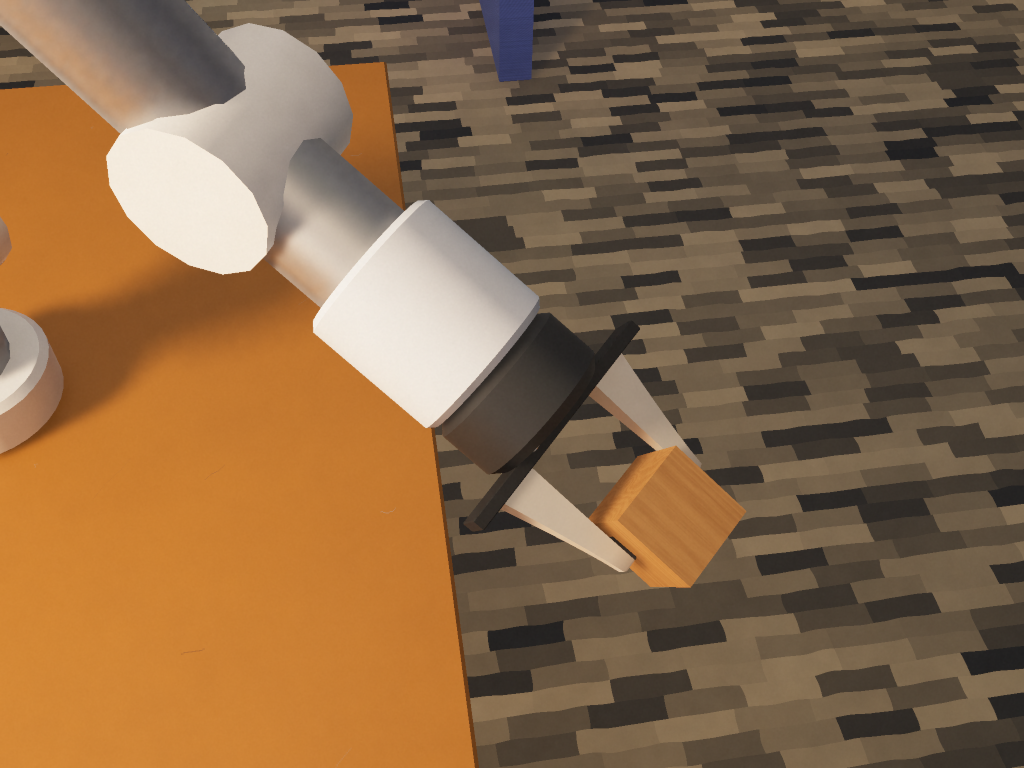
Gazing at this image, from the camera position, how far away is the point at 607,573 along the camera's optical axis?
1.425m

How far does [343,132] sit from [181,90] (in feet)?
0.253

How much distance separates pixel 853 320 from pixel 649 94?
679mm

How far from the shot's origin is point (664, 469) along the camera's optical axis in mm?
442

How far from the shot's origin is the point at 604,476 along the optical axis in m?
1.527

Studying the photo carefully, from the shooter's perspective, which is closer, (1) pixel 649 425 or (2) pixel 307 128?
(2) pixel 307 128

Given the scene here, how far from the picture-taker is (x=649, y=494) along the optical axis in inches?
17.26

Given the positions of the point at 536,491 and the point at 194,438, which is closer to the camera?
the point at 536,491

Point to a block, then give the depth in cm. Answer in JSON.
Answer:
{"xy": [668, 517], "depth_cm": 43.9}

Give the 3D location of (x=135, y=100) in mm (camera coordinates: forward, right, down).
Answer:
(387, -137, -103)

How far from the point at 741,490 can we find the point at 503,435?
1.149 m

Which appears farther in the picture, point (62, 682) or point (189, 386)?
point (189, 386)

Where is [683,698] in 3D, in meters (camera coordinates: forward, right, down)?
(1.313, 0.212, 0.389)

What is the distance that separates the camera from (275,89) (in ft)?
1.361

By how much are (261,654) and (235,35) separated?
0.284 metres

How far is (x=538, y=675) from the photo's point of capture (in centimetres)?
133.0

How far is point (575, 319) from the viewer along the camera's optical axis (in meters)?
1.726

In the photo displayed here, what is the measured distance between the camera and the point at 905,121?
208.3 cm
